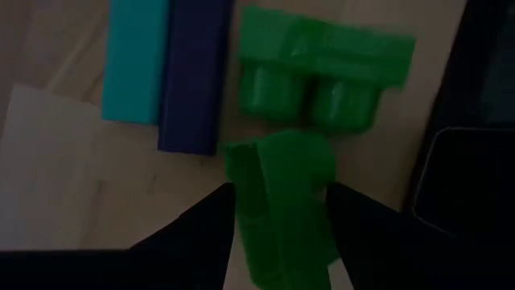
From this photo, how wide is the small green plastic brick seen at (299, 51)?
About 3.6 cm
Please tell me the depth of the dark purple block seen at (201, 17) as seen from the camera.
About 10.9 cm
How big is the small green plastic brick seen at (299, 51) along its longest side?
About 5.8 cm
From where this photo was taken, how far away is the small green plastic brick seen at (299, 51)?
About 9.4 cm
